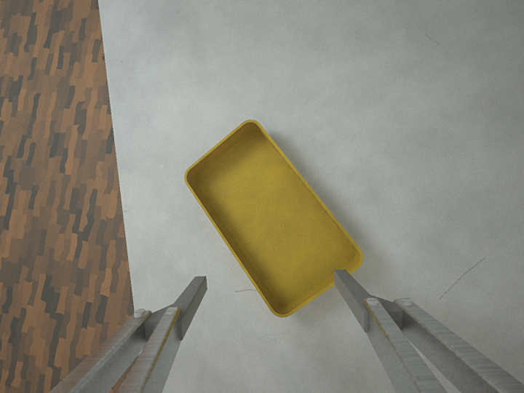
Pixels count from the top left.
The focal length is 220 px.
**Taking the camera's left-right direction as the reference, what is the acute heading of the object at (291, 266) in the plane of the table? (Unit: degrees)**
53

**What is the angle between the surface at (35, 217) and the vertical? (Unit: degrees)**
90

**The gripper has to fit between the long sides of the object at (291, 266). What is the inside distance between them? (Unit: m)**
0.074

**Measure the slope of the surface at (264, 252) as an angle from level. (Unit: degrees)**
0

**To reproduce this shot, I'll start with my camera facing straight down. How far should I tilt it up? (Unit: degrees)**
13

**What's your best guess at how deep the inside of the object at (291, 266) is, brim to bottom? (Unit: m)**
0.017

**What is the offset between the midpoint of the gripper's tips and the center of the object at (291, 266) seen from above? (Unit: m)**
0.043

